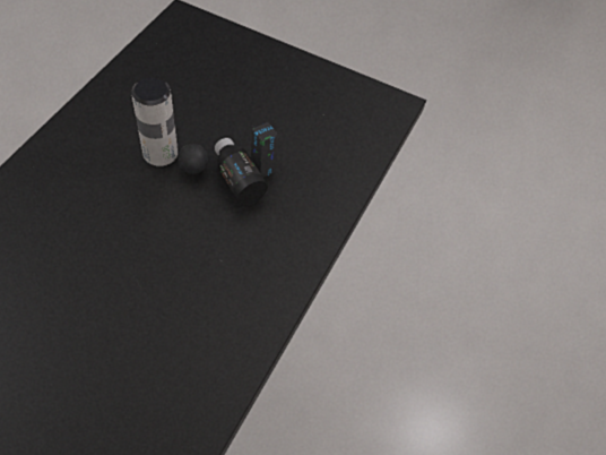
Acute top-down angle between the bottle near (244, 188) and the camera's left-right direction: 61 deg
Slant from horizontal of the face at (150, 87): 0 deg
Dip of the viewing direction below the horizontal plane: 55 deg
